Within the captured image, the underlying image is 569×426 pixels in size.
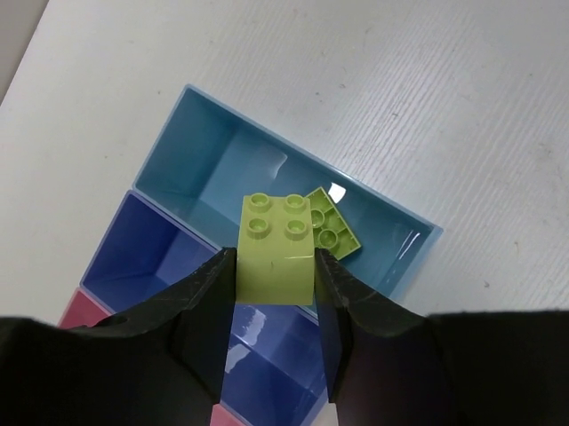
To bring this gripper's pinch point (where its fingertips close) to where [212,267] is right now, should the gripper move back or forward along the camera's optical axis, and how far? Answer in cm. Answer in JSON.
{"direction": "back", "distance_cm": 3.2}

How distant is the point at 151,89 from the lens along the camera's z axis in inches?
11.72

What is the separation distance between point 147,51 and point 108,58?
1.59 inches

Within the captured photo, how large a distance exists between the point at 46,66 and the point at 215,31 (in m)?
0.179

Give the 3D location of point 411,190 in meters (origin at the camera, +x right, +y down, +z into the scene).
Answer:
(0.085, -0.019, 0.239)

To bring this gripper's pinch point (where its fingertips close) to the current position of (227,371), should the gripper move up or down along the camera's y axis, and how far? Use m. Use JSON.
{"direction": "down", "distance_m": 0.083}

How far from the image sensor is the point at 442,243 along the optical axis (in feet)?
0.764

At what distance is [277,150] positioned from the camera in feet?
0.858

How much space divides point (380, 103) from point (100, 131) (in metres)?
0.244

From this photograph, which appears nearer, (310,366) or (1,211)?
(310,366)

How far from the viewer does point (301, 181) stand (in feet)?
0.842

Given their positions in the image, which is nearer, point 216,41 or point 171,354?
point 171,354

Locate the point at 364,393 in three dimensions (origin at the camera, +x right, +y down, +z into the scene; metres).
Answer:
(0.014, 0.031, 0.062)

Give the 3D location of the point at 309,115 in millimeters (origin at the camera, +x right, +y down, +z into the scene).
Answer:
(17, -76, 260)

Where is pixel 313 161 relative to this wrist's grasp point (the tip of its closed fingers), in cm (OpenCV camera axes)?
(2.1, -4.8, 5.0)

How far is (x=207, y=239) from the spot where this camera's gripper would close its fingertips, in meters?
0.065

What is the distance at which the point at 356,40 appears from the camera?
0.252 m

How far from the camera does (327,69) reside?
0.257 metres

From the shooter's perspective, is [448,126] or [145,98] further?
[145,98]

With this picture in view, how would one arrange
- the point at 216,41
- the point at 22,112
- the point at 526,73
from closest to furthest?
the point at 526,73, the point at 216,41, the point at 22,112

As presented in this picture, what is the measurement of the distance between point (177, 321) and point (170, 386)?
13 millimetres

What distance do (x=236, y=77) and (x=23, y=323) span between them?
272 millimetres

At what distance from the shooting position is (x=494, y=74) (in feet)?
0.745

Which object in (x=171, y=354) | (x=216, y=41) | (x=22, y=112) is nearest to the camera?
(x=171, y=354)

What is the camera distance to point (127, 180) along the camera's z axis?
0.991 feet

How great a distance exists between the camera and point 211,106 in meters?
0.225

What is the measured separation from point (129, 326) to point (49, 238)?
32.1 cm
